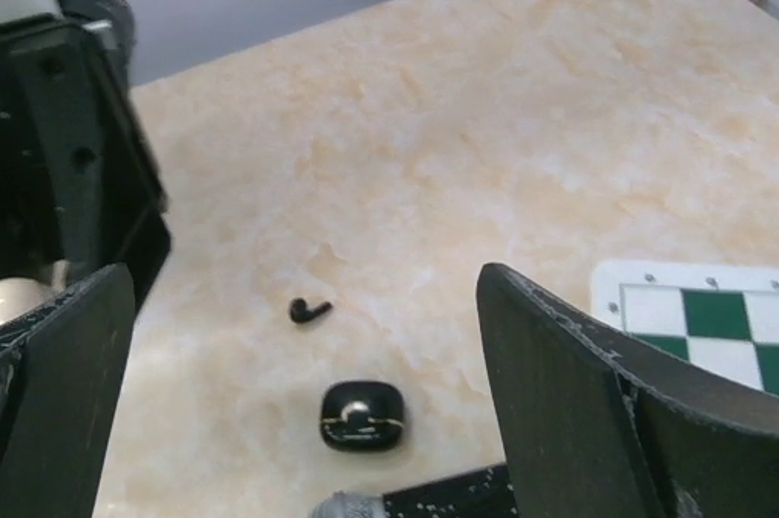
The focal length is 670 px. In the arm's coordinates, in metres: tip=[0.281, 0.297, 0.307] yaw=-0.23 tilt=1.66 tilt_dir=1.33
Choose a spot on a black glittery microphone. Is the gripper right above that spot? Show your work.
Black glittery microphone: at (451, 514)
Where the gripper would land: below the image
Gap right in the image ~ 0.028 m
Gap up in the image ~ 0.033 m
Image right, in the arm's axes = (cos(yaw), sin(yaw)) = (cos(-0.23), sin(-0.23)) = (0.974, -0.228)
Image up, in the arm's axes = (-sin(yaw), cos(yaw)) = (0.228, 0.974)
Move = gap right * image right + gap up * image up = 0.028 * (0.974, -0.228) + 0.033 * (0.228, 0.974) = (0.035, 0.026) m
New position = tip + move = (0.281, 0.297) + (0.035, 0.026) = (0.316, 0.323) m
Length of the move = sqrt(0.035**2 + 0.026**2) = 0.044 m
Lined up (within 0.02 m)? 0.044 >= 0.02, so no
